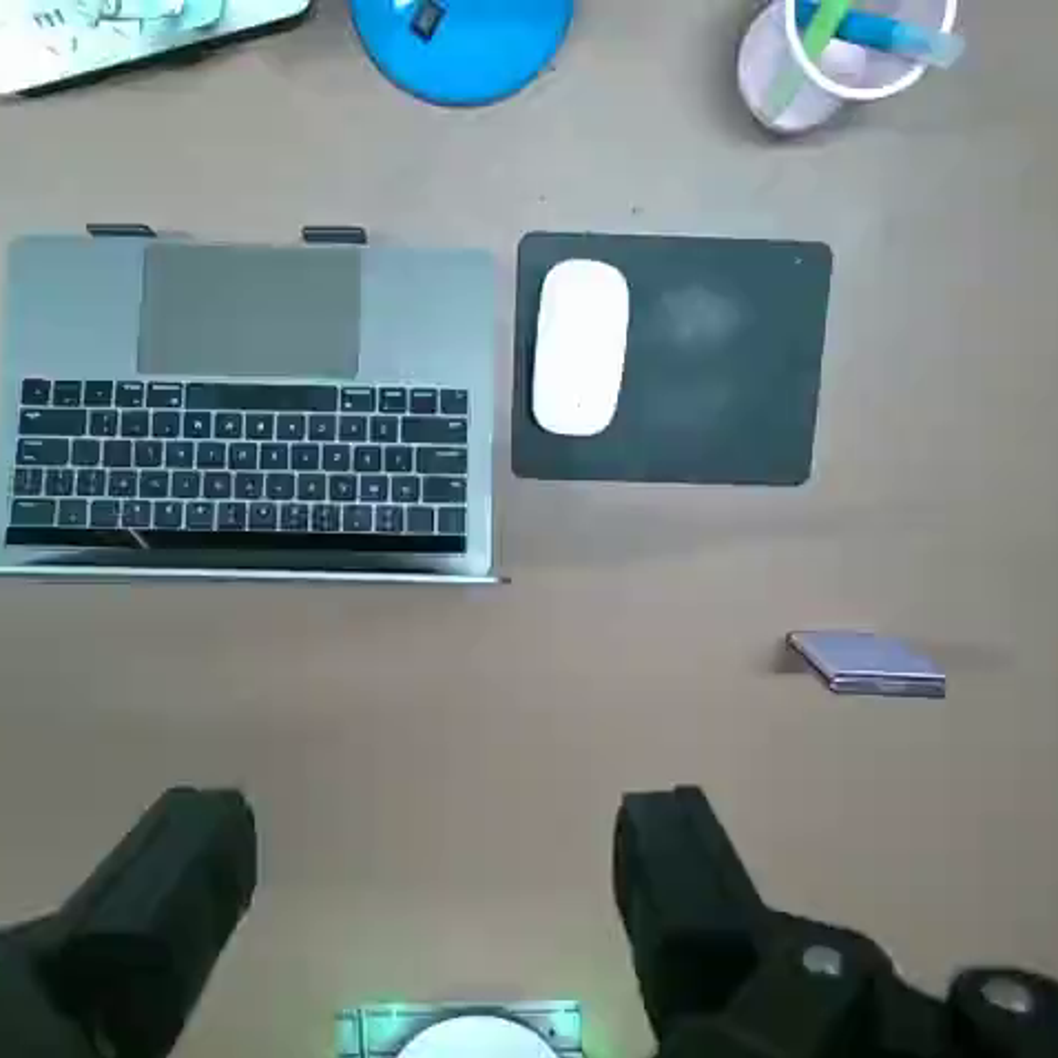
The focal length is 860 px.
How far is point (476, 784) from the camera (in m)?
0.645
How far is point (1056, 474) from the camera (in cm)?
59.7
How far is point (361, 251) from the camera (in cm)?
53.4
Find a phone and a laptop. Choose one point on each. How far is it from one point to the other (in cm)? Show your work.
Phone: at (866, 660), depth ≈ 55.3 cm
Laptop: at (244, 399), depth ≈ 52.5 cm
Offset across the image ≈ 42.7 cm
Depth offset = 55.3 - 52.5 = 2.8 cm
Total distance = sqrt(offset across the image^2 + depth offset^2) = sqrt(42.7^2 + 2.8^2) = 42.8 cm
